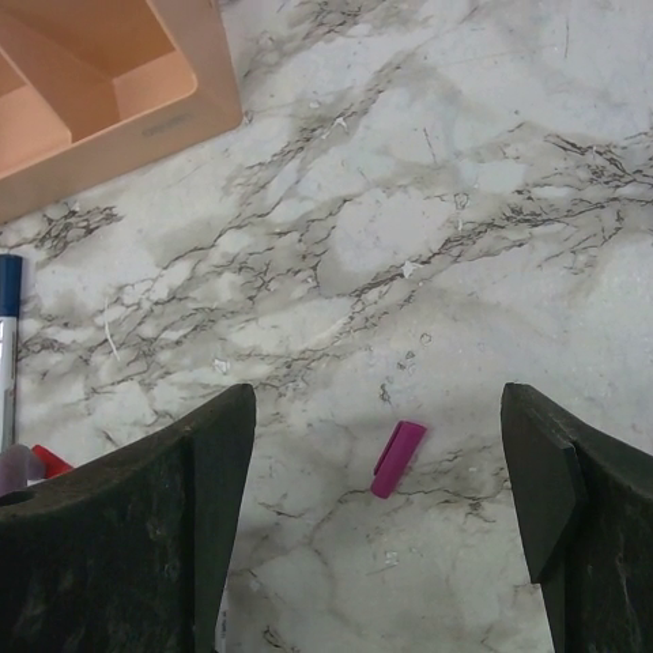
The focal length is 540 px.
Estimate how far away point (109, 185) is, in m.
0.33
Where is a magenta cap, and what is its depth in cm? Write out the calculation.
Location: (407, 436)
Opposite edges: (375, 494), (414, 423)
Apparent span = sqrt((414 - 375)^2 + (494 - 423)^2) = 81 px
True span: about 4.1 cm
Distance = focal length * true span / apparent span = 540 * 4.1 / 81 = 27.3 cm
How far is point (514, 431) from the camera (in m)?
0.13
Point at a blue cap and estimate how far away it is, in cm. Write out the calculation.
Location: (8, 261)
Opposite edges: (10, 255), (10, 316)
Apparent span = 316 - 255 = 61 px
True span: about 3.9 cm
Distance = focal length * true span / apparent span = 540 * 3.9 / 61 = 34.5 cm
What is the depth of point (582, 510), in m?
0.09
